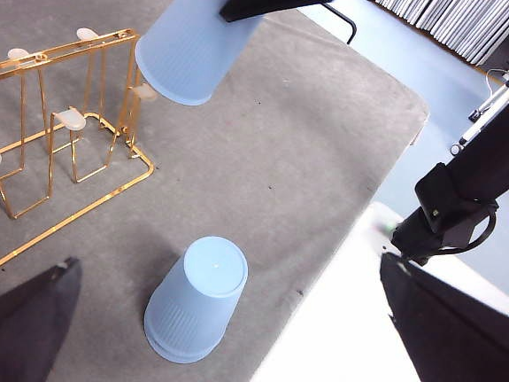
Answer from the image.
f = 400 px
### left/right + up/down from the gripper axis to the blue cup @ column 191, row 307
(in mm) No need to be exact.
35 mm to the left and 157 mm down

